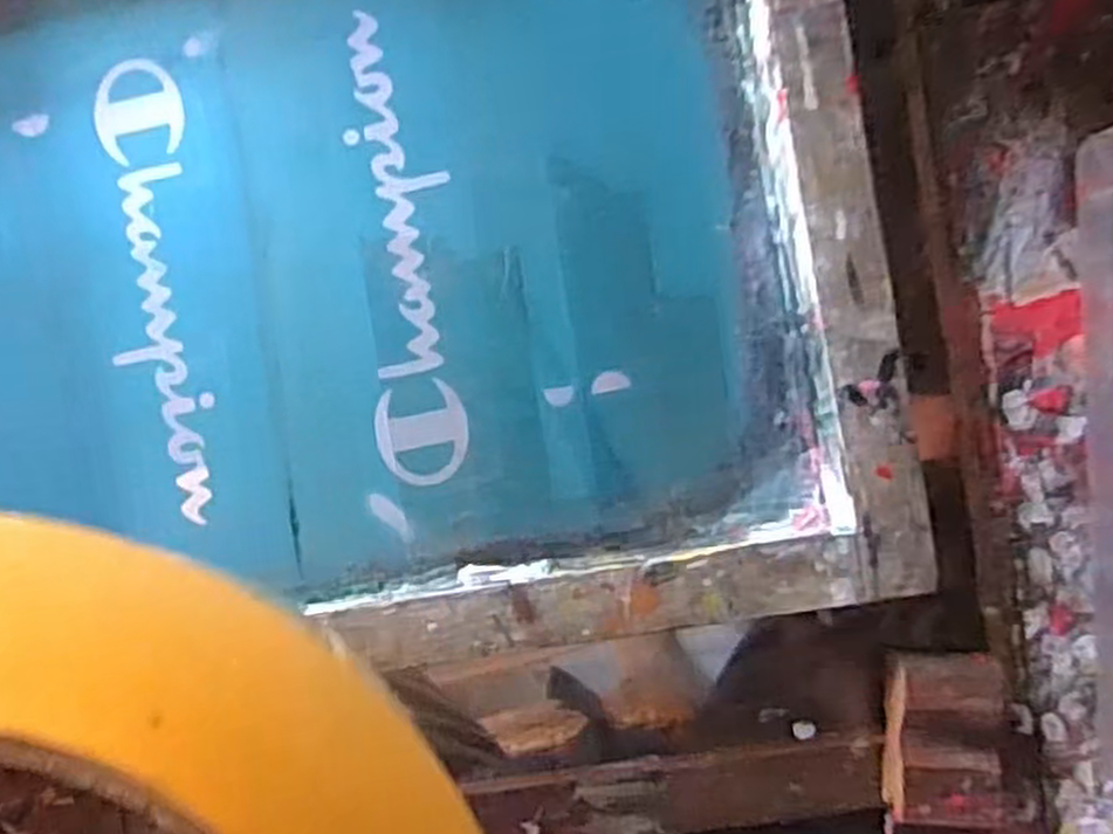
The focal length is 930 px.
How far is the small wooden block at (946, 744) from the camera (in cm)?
48.0
